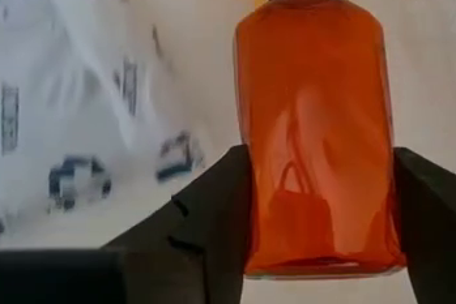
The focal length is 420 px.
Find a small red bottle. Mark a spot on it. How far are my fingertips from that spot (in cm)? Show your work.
Where the fingertips would meet: at (318, 164), depth ≈ 10.9 cm
Small red bottle: at (316, 136), depth ≈ 9.0 cm
Ahead = object depth - fingertip depth = 9.0 - 10.9 = -1.9 cm
Right of the fingertips ≈ -0.2 cm
Down from the fingertips ≈ -0.9 cm
Total distance = sqrt(ahead^2 + right^2 + down^2) = sqrt((-1.9)^2 + (-0.2)^2 + (-0.9)^2) = 2.1 cm
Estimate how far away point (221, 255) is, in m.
0.069
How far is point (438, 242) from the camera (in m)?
0.075
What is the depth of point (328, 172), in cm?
8.7
